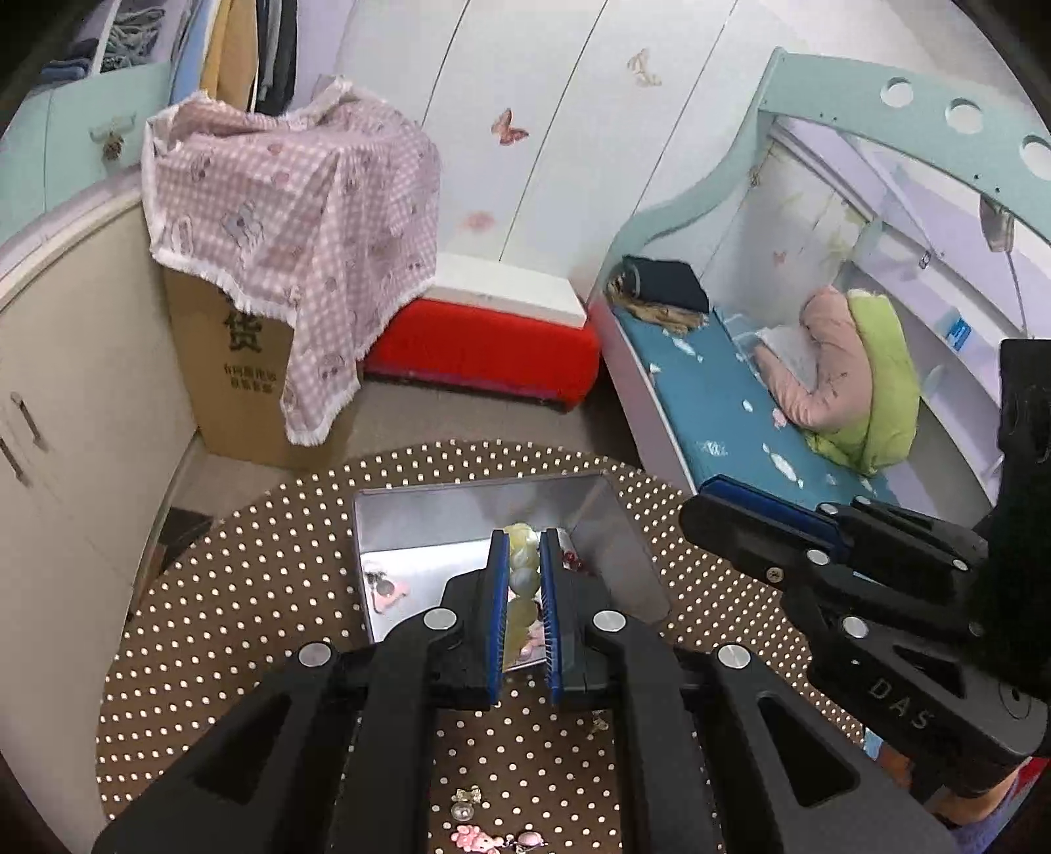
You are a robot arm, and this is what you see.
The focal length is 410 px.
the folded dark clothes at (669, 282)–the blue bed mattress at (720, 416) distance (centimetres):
52.3
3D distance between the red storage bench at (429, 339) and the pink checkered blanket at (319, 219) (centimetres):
68.4
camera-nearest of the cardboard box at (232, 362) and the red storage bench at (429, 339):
cardboard box
